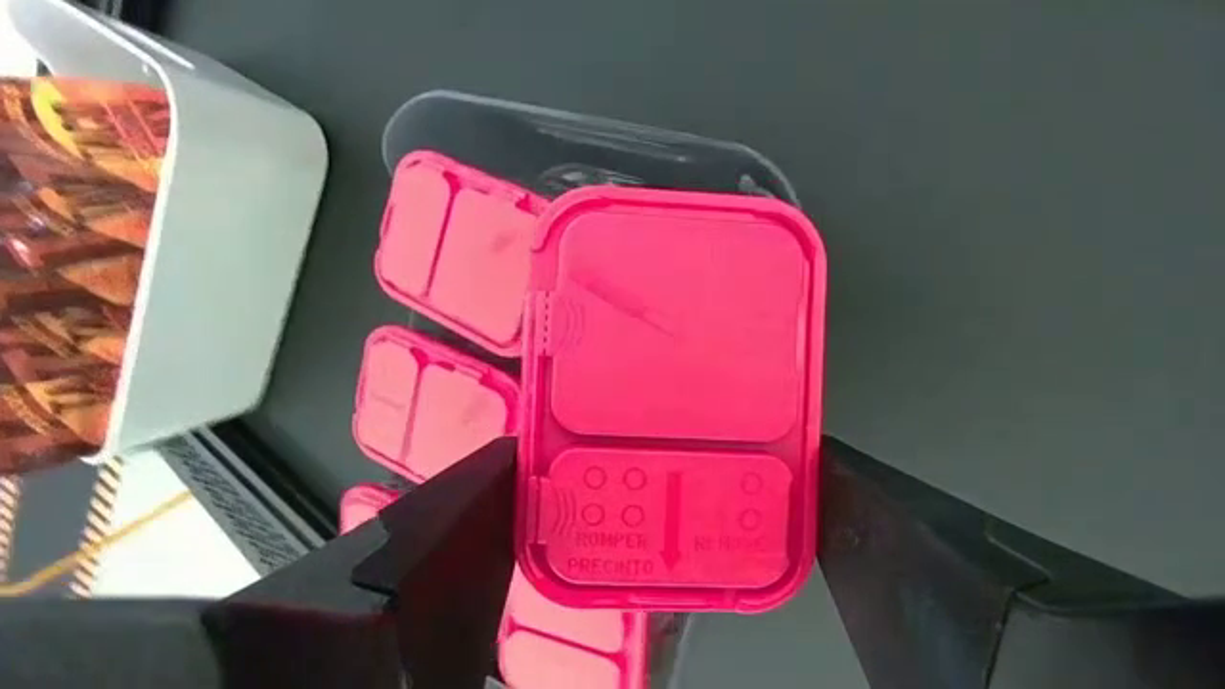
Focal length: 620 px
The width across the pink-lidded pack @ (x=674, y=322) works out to 4 centimetres.
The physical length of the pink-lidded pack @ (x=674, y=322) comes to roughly 6 centimetres.
